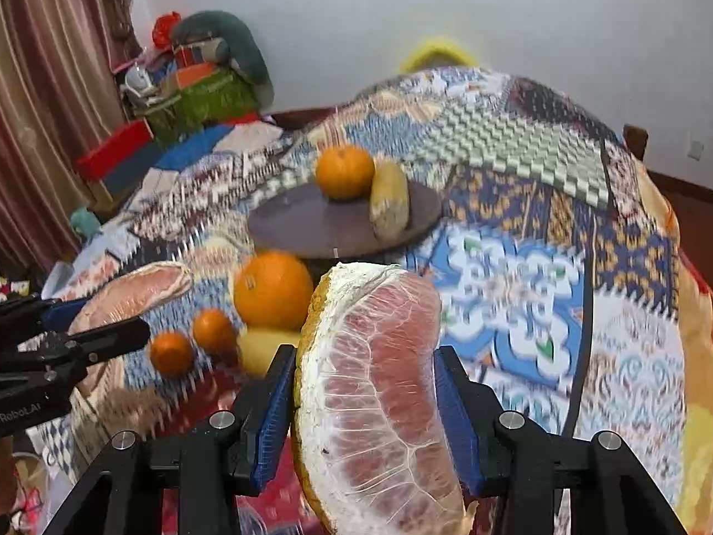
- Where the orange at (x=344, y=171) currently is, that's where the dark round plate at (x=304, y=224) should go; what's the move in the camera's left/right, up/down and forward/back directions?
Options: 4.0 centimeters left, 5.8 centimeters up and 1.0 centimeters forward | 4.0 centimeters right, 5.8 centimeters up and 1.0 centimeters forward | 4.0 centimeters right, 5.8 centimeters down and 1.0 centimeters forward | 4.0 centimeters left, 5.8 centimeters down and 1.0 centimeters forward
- 4.0 centimeters right, 5.8 centimeters up and 1.0 centimeters forward
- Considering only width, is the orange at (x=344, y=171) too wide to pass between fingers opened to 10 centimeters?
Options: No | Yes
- No
